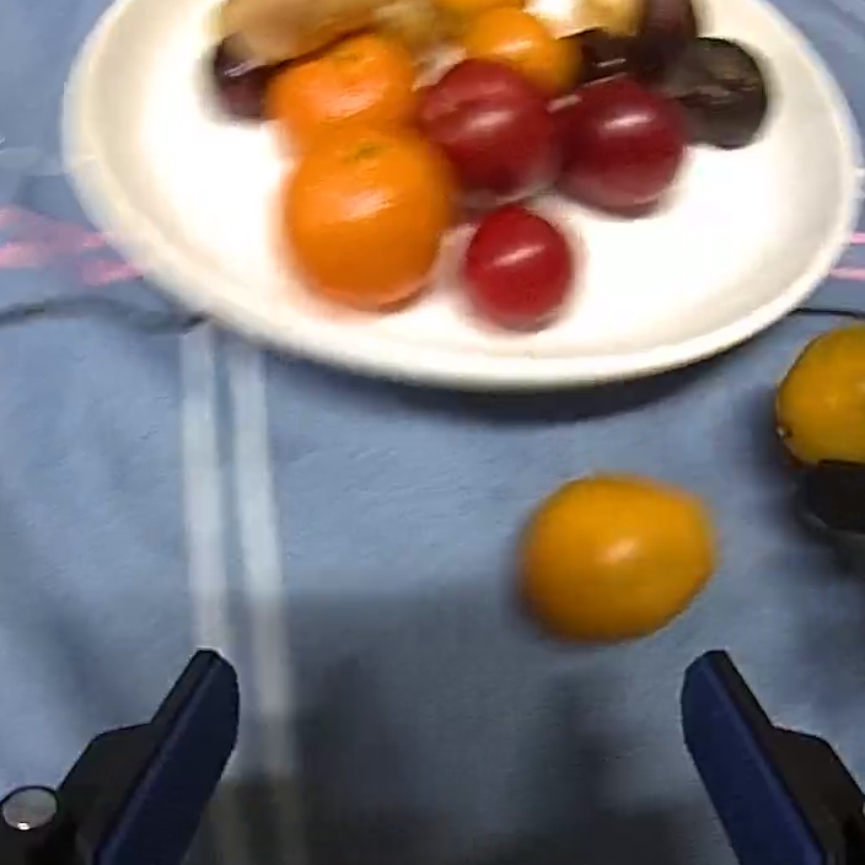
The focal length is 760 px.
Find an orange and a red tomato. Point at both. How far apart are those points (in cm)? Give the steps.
Orange: pixel (365, 205), depth: about 16.7 cm
Red tomato: pixel (515, 261), depth: about 17.6 cm
Gap in the image plane: about 3.7 cm
Depth gap = 17.6 - 16.7 = 0.9 cm
Total distance = sqrt(gap in the image plane^2 + depth gap^2) = sqrt(3.7^2 + 0.9^2) = 3.8 cm
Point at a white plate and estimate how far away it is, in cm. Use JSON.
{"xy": [181, 183], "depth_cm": 20.3}
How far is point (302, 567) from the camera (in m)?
0.174
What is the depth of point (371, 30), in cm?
19.5
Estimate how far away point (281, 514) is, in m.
0.179
